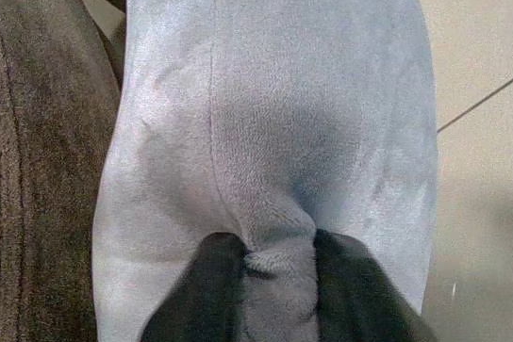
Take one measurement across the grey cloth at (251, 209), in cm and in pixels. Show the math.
Real span ≈ 10.9 cm
Edges: (96, 209), (434, 209)
Span in the image = 434 - 96 = 338 px
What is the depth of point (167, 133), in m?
0.10
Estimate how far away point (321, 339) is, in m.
0.07
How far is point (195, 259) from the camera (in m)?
0.09
